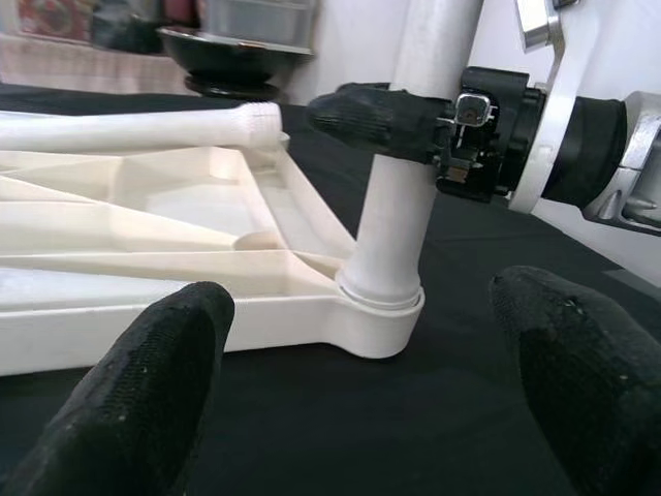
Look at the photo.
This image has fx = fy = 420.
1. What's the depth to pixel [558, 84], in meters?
Roughly 0.162 meters from the viewpoint.
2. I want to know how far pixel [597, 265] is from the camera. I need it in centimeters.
Depth: 43.2 centimeters.
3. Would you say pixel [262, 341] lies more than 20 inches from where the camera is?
no
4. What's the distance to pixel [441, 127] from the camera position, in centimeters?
It's about 17.5 centimeters away.
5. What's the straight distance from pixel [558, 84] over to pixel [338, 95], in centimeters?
It comes to 8.8 centimeters.
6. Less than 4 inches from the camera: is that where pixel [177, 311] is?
yes
